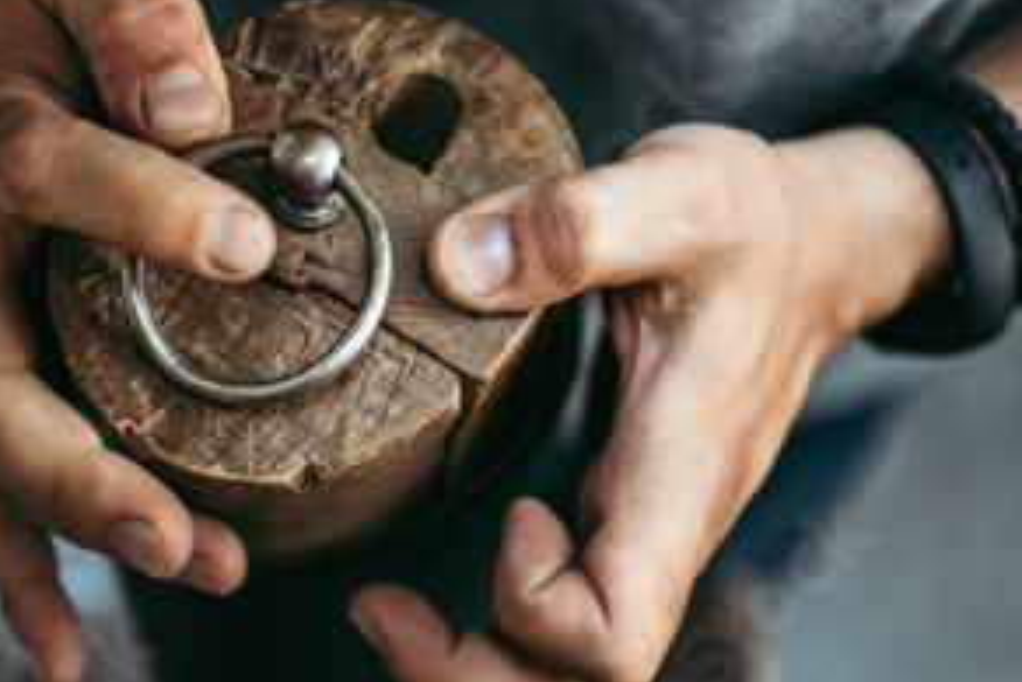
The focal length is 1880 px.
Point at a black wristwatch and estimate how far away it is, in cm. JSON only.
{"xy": [967, 201], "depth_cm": 44.5}
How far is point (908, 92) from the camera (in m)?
0.453
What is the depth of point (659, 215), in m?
0.374
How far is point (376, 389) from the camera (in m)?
0.347
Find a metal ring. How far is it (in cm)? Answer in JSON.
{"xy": [313, 368], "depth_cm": 34.3}
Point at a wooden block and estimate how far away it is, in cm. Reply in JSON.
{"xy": [295, 313], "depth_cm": 35.1}
